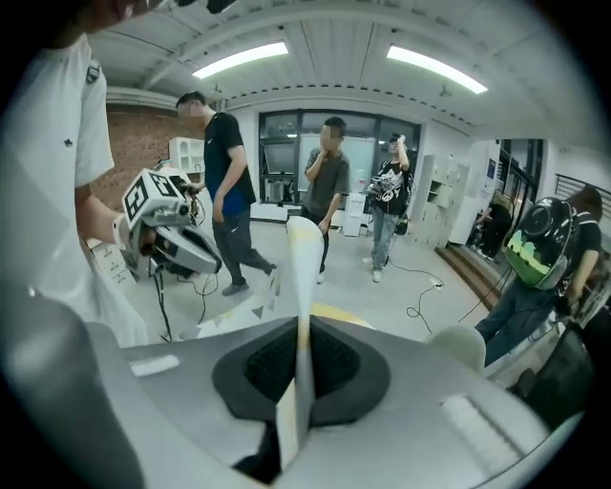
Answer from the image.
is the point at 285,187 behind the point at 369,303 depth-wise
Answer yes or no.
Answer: Yes.
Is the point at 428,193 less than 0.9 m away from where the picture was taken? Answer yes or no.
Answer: No.
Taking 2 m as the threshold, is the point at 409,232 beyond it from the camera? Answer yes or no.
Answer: Yes.
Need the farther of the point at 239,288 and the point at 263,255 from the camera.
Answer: point at 263,255
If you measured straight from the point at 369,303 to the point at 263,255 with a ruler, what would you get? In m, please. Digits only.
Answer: 1.63
